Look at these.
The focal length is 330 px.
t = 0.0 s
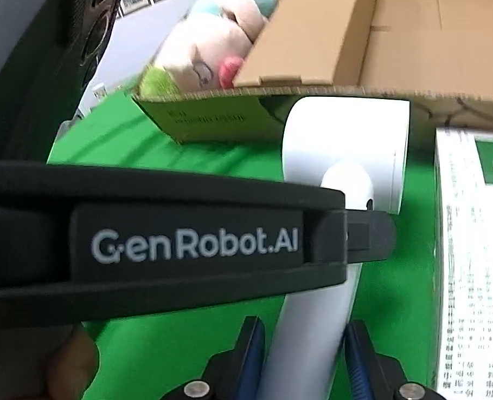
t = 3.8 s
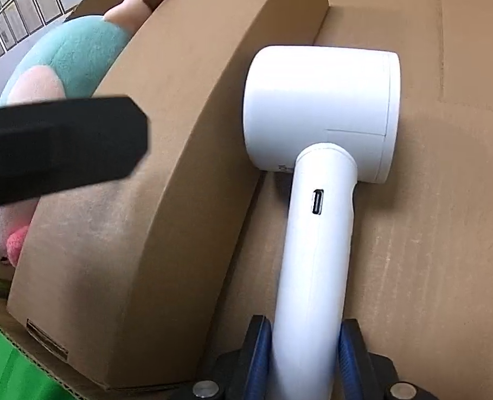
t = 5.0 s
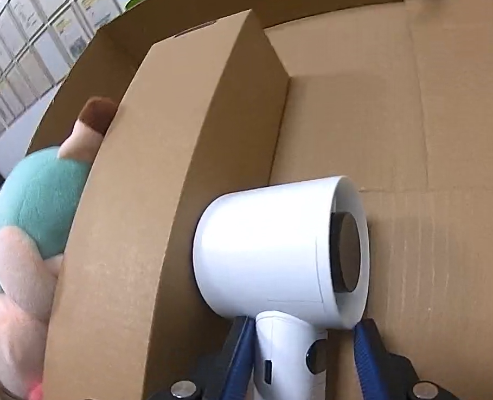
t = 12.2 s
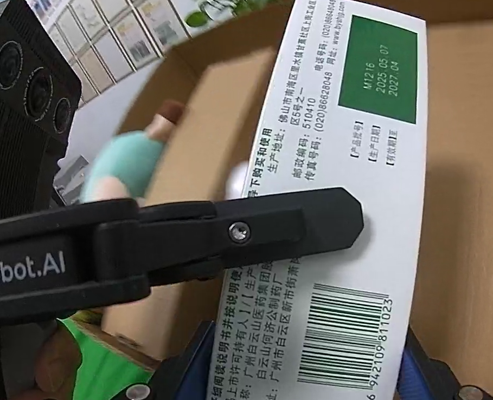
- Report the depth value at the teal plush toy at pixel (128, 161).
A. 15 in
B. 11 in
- B.
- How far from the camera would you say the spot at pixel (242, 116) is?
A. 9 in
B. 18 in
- A.
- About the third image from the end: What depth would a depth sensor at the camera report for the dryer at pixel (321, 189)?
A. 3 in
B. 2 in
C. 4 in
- C.
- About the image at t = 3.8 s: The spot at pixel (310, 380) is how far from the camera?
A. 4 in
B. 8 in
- A.
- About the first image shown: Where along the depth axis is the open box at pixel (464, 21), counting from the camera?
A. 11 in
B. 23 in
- A.
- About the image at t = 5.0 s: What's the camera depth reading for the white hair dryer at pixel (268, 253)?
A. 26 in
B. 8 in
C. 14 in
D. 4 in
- D.
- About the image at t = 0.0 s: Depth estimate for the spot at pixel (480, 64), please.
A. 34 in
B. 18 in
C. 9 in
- C.
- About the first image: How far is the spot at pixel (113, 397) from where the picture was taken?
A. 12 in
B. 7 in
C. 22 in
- B.
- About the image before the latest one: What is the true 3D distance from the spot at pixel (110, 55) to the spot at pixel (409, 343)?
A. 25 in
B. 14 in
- B.
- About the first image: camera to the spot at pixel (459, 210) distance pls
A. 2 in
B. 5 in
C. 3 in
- B.
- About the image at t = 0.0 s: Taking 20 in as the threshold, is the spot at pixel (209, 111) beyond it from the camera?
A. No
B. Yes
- A.
